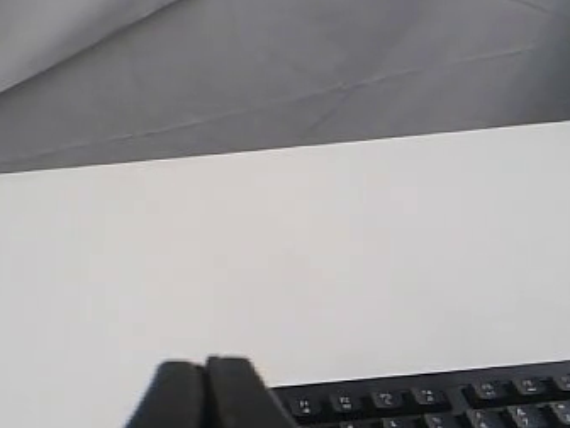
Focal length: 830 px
Q: Guess how far the spot at pixel (309, 70) is from the lens.
A: Around 107.2 centimetres
Q: From where the camera stands, is the spot at pixel (472, 4) or the spot at pixel (46, 196) closer?
A: The spot at pixel (46, 196)
Q: Given the spot at pixel (50, 347) and the spot at pixel (357, 107), return the one closer to the camera.
A: The spot at pixel (50, 347)
Q: Distance between the spot at pixel (309, 70) and the spot at pixel (357, 107) please
A: Around 8.7 centimetres
Q: Next, the distance between the spot at pixel (46, 196) and the spot at pixel (472, 4).
A: Around 68.6 centimetres
Q: Give the 3D distance separating the spot at pixel (175, 87) and the spot at pixel (50, 347).
A: Around 62.5 centimetres
